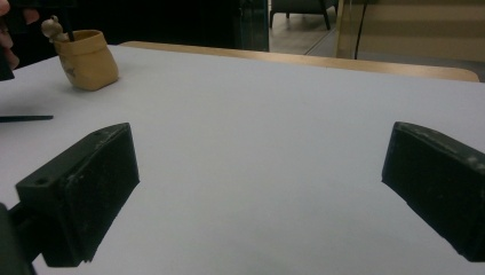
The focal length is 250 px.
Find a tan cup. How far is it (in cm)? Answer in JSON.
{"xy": [89, 67], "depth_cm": 37.6}
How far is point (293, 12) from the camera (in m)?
3.152
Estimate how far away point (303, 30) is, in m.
3.221
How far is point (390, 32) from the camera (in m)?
1.299
